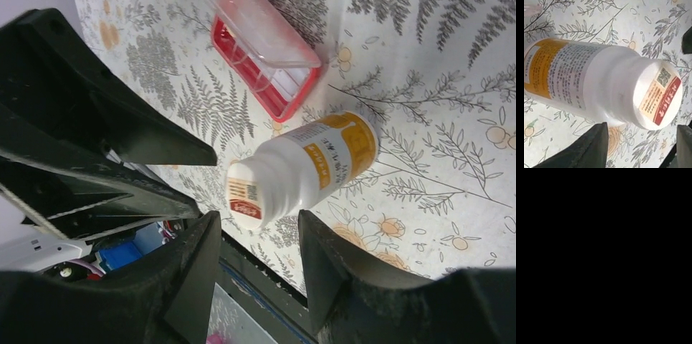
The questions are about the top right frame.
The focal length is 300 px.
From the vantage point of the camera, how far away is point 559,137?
0.262 metres

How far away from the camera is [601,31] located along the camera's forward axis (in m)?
0.275

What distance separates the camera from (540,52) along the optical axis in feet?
0.676

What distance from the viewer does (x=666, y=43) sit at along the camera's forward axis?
349 millimetres

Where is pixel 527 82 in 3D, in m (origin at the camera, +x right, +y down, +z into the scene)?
(-0.054, -0.001, 0.214)

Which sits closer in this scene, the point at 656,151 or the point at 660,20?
the point at 660,20

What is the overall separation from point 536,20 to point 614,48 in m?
0.081

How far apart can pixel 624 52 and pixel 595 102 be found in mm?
32

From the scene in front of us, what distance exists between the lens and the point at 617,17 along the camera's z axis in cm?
28.6

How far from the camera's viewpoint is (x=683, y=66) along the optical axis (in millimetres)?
384

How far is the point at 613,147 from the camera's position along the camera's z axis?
31.3cm

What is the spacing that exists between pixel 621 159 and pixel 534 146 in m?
0.115

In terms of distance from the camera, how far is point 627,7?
293mm

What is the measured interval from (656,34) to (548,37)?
0.451 feet

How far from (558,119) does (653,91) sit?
11.9 cm

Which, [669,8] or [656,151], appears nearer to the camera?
[669,8]

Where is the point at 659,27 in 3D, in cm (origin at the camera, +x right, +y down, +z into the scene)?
(5.8, -6.4, 33.4)

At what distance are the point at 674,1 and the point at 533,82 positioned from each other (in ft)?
0.691

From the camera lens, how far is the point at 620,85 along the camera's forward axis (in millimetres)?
160

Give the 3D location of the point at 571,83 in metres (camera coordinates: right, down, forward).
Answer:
(-0.021, -0.001, 0.182)
